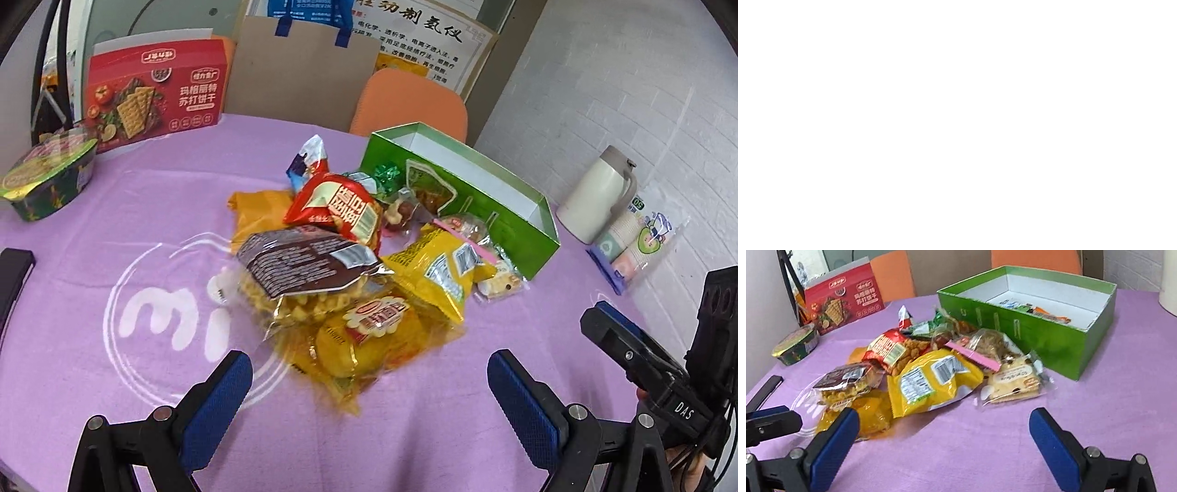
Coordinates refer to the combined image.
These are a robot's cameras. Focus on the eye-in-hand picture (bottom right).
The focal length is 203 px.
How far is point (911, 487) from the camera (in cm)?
15.1
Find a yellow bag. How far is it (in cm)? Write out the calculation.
Position in the image: (933, 382)
Endpoints: (888, 395), (974, 365)
Size in the image = √((974 − 888)² + (395 − 365)²) = 91 px
Physical size ≈ 10.2 cm
Depth = focal length × physical size / size in the image = 203 × 10.2 / 91 = 22.8 cm
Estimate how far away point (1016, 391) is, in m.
0.200
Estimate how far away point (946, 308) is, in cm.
37.0
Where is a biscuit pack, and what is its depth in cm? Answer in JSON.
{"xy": [1013, 383], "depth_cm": 21.0}
